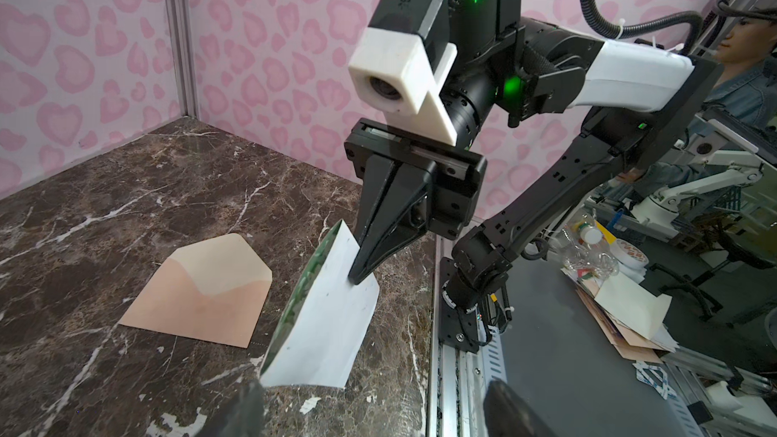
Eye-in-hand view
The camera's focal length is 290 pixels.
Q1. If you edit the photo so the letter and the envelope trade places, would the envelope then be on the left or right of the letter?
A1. Right.

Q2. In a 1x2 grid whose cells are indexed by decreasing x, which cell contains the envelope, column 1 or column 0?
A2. Column 1.

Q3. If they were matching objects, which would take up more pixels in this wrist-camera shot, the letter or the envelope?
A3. The letter.

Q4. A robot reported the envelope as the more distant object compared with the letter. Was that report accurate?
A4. Yes.

